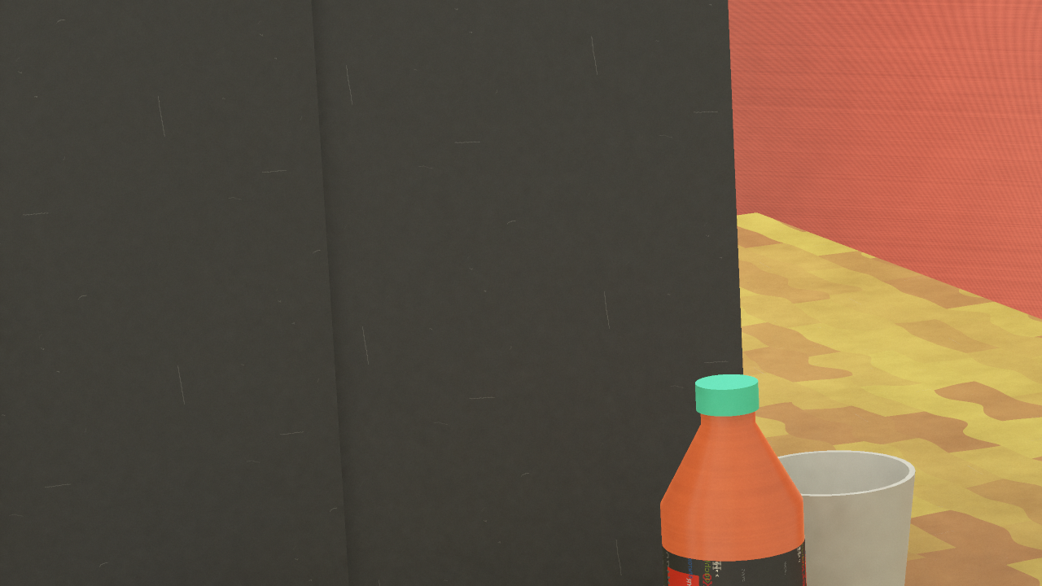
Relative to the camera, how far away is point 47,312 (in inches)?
71.37

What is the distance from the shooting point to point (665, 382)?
78.40 inches

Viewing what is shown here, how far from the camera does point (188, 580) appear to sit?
6.170 feet

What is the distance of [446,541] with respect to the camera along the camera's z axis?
1.959m

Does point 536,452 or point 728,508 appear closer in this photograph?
point 728,508

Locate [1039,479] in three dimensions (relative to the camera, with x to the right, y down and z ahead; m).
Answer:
(0.316, 0.114, 2.368)

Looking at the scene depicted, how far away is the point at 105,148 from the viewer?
181.8 centimetres

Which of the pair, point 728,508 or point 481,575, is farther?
point 481,575

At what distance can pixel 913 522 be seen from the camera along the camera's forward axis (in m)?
2.291

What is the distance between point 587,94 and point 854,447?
58.4cm

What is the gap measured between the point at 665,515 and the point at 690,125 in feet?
0.744

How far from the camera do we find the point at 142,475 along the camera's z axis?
1.857 metres

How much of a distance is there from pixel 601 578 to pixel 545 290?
15.6 centimetres

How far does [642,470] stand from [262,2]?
1.071 feet

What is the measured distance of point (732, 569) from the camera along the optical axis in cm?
183.1

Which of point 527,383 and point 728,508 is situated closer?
point 728,508

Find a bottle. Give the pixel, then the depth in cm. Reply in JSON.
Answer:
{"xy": [732, 499], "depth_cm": 182.9}

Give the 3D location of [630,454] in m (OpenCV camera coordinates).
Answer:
(0.056, 0.083, 1.991)
